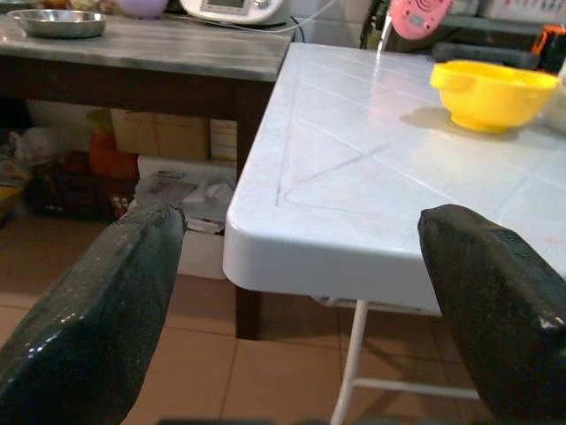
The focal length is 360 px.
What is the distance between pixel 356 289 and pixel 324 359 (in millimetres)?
825

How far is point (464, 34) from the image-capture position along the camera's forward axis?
823 mm

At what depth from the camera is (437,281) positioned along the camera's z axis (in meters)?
0.094

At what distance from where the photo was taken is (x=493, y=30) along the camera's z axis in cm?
80.1

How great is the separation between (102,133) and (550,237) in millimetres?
1295

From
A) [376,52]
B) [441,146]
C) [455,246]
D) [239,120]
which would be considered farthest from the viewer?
[376,52]

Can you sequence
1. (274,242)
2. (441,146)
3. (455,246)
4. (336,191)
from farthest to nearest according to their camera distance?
(441,146) > (336,191) > (274,242) > (455,246)

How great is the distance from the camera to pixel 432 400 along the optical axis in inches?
34.41

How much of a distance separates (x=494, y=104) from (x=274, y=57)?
401mm

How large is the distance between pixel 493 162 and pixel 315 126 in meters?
0.166

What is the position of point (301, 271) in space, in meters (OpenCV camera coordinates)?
(0.010, 0.037, 0.203)

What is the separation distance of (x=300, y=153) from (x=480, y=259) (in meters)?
0.230

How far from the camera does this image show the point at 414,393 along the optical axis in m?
0.884

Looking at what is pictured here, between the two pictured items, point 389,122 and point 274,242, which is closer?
point 274,242

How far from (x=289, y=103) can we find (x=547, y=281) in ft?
1.248

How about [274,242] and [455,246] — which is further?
[274,242]

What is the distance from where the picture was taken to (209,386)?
86.1 cm

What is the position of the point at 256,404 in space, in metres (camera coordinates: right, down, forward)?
(-0.063, 0.466, 0.835)

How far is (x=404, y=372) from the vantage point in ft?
3.072

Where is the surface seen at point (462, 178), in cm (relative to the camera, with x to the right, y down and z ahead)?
(14.1, -2.1, 28.2)

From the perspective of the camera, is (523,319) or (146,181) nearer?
(523,319)

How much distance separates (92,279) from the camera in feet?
0.203

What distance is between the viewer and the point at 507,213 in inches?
9.42
